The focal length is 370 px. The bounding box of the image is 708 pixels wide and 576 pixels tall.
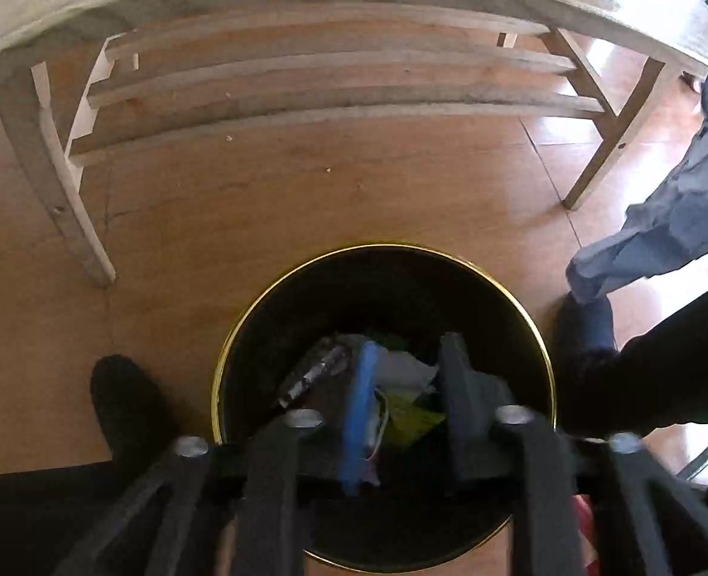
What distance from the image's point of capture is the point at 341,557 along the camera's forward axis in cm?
20.3

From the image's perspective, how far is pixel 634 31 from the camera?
0.376 feet

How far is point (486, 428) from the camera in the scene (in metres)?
0.08

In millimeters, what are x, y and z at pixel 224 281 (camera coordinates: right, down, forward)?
(-181, -6, 496)

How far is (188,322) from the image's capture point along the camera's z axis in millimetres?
475

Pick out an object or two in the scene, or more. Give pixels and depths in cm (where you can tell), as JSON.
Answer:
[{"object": "black gold-rimmed trash bin", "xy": [539, 347], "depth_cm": 24.8}, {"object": "crumpled blue-and-white wrapper", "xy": [696, 202]}]

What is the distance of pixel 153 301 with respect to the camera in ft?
1.56

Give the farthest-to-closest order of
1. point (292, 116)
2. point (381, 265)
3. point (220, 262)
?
1. point (220, 262)
2. point (292, 116)
3. point (381, 265)

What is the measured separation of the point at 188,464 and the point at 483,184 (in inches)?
24.31

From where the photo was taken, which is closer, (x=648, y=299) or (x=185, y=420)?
(x=185, y=420)

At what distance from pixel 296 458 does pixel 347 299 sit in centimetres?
27.4

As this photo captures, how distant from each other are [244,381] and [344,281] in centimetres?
11.4

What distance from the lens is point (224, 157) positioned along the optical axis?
546 millimetres

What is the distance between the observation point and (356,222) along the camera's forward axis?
1.777 ft

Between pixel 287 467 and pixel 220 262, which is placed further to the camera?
pixel 220 262

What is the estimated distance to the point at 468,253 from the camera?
0.55 m

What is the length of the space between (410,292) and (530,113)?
0.915 feet

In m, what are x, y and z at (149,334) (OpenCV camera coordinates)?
(-0.291, 0.070, 0.462)
